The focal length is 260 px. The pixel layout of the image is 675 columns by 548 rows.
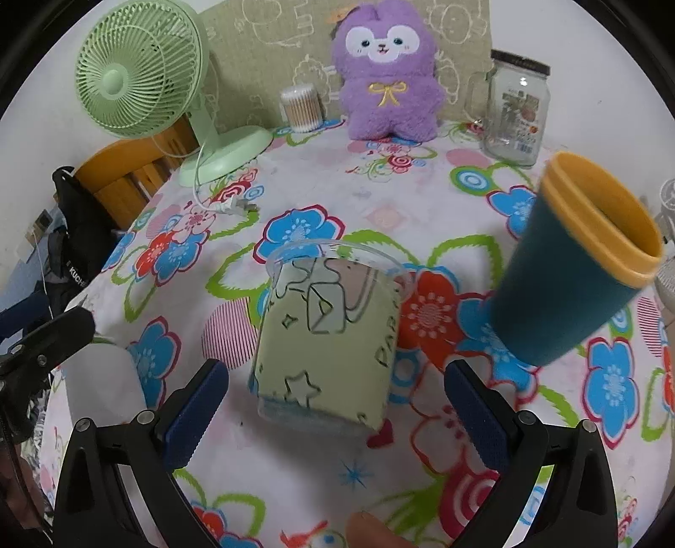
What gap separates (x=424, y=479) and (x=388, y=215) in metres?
0.196

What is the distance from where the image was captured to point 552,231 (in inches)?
2.77

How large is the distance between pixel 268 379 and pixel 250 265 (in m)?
0.138

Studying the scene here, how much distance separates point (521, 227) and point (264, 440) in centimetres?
25.5

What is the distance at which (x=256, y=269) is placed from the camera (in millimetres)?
205

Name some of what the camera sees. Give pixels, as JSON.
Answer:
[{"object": "pale-green clear cup", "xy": [331, 342]}, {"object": "upright teal cup", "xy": [569, 269]}]

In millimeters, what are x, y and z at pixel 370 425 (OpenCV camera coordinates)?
(13, 51, 87)

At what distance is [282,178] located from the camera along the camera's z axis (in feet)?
0.921

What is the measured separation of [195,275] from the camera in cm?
21.5

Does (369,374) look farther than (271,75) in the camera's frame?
No

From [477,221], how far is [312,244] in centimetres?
14.3

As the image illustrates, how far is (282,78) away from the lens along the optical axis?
12.73 inches

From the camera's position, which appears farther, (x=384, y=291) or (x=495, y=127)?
(x=495, y=127)

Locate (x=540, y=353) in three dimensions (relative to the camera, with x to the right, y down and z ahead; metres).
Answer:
(0.114, 0.037, 0.108)

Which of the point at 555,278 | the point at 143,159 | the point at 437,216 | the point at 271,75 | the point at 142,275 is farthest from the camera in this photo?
the point at 143,159

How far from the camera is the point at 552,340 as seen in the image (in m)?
0.095

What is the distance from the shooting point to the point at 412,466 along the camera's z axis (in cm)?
10.8

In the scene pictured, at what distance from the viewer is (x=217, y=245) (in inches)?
9.19
